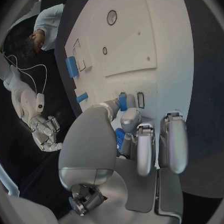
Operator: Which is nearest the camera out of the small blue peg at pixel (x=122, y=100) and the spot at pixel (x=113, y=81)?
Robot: The small blue peg at pixel (x=122, y=100) sits closer.
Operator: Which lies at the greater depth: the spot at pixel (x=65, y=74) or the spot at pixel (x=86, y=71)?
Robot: The spot at pixel (x=65, y=74) is the more distant one.
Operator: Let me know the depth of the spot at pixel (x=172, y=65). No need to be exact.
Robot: Somewhere near 7cm.
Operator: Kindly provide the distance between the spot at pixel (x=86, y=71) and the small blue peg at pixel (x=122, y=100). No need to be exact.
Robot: Approximately 15cm.
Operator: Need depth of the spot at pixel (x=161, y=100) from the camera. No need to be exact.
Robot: Approximately 10cm.
